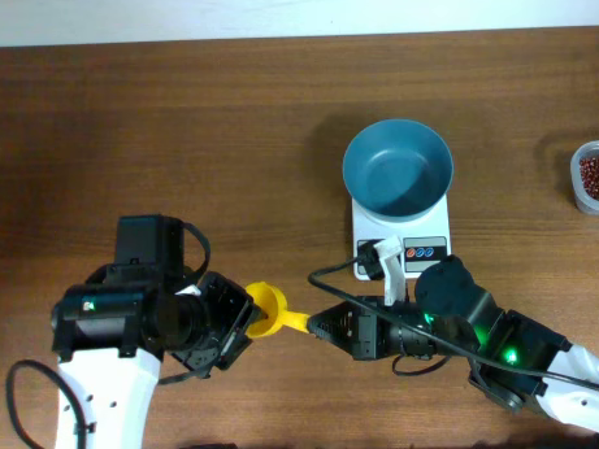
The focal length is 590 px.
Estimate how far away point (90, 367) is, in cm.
44.7
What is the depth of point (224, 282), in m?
0.643
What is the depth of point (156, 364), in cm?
48.6
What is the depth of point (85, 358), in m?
0.450
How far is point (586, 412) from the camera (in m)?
0.505
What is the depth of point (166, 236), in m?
0.567
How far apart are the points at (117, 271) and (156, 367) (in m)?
0.104
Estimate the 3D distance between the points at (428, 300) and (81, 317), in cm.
28.8
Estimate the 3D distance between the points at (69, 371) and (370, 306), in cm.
27.5
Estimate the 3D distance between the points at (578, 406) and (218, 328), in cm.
36.0
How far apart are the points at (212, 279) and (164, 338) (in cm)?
14.5
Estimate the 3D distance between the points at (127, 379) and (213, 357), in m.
0.185
